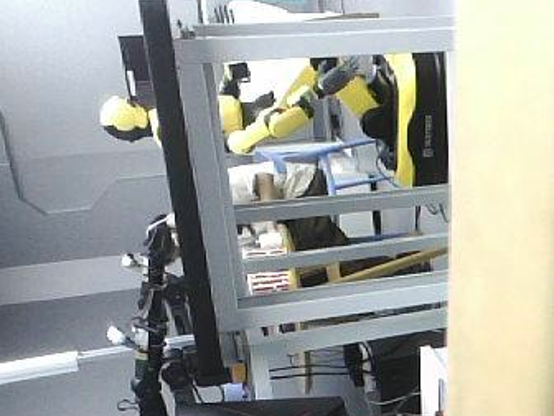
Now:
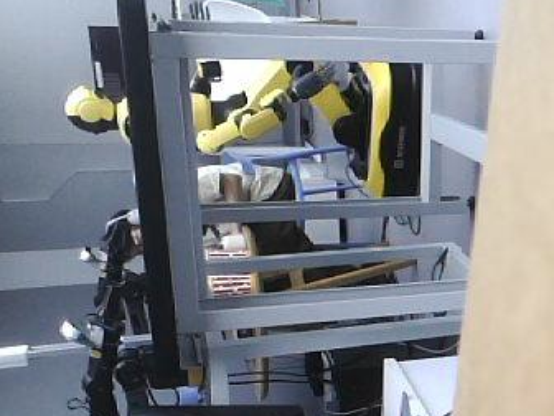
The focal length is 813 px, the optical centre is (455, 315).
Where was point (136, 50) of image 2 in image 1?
[161, 58]
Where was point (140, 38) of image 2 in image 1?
[165, 46]
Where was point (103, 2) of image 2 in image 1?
[131, 12]
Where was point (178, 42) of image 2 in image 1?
[204, 47]
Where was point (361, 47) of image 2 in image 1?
[384, 39]
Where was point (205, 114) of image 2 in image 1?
[235, 116]
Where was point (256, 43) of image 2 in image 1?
[280, 43]
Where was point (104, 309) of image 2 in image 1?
[148, 312]
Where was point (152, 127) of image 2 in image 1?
[181, 132]
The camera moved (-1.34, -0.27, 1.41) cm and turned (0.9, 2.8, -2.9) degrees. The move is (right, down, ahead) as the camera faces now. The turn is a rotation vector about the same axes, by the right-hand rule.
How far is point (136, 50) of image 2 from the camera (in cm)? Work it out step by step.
In image 1: (161, 58)
Lens distortion: small
Corrected for the turn = (161, 58) rotated by (-0.9, -2.8, 2.9) degrees = (130, 52)
Disparity in x = 130 - 136 = -6 px, too small to triangulate
Depth ≈ 153.0 cm
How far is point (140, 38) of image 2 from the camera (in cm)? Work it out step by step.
In image 1: (165, 46)
Lens distortion: small
Corrected for the turn = (165, 46) rotated by (-0.9, -2.8, 2.9) degrees = (135, 40)
Disparity in x = 135 - 140 = -5 px, too small to triangulate
Depth ≈ 152.7 cm
